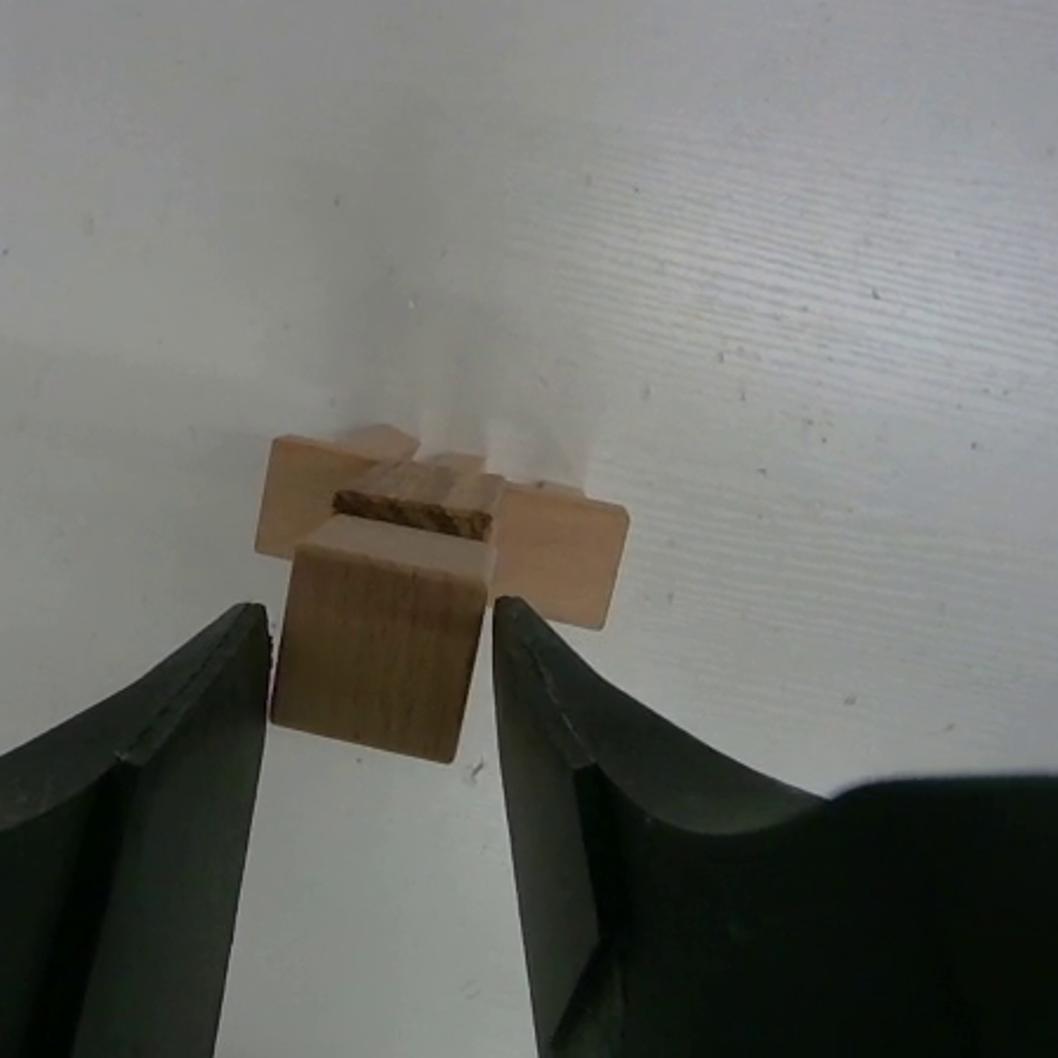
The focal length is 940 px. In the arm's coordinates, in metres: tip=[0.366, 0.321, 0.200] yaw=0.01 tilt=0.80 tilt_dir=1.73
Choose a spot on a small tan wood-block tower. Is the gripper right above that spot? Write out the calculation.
Small tan wood-block tower: at (399, 545)
Going straight down, the gripper lands at: (379, 619)
Gap right in the image ≈ 0.003 m
Gap up in the image ≈ 0.011 m
Image right, in the arm's axes = (cos(yaw), sin(yaw)) = (cos(0.01), sin(0.01)) = (1.000, 0.010)
Image up, in the arm's axes = (-sin(yaw), cos(yaw)) = (-0.010, 1.000)
Move = gap right × image right + gap up × image up = 0.003 × (1.000, 0.010) + 0.011 × (-0.010, 1.000) = (0.003, 0.011) m
Target = tip + move = (0.366, 0.321) + (0.003, 0.011) = (0.369, 0.332) m
Length of the move = √(0.003² + 0.011²) = 0.011 m
Lined up (within 0.02 m)? 0.011 < 0.02, so yes
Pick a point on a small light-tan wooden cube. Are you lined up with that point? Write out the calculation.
Small light-tan wooden cube: at (385, 597)
Going straight down, the gripper lands at: (379, 619)
Gap right in the image ≈ 0.003 m
Gap up in the image ≈ 0.005 m
Image right, in the arm's axes = (cos(yaw), sin(yaw)) = (cos(0.01), sin(0.01)) = (1.000, 0.010)
Image up, in the arm's axes = (-sin(yaw), cos(yaw)) = (-0.010, 1.000)
Move = gap right × image right + gap up × image up = 0.003 × (1.000, 0.010) + 0.005 × (-0.010, 1.000) = (0.003, 0.005) m
Target = tip + move = (0.366, 0.321) + (0.003, 0.005) = (0.369, 0.326) m
Length of the move = √(0.003² + 0.005²) = 0.006 m
Lined up (within 0.02 m)? 0.006 < 0.02, so yes
